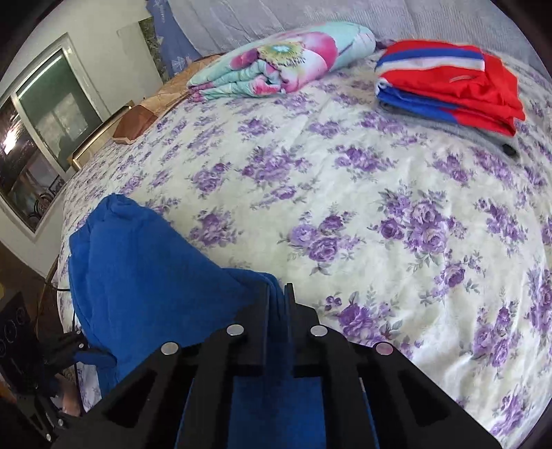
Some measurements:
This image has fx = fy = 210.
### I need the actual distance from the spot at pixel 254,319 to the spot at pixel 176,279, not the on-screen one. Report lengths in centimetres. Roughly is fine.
8 cm.

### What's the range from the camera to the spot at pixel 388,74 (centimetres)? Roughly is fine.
19 cm.

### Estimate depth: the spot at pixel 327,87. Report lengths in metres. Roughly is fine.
0.32 m.

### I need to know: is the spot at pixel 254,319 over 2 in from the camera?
Yes.

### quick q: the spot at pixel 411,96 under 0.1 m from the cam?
No.

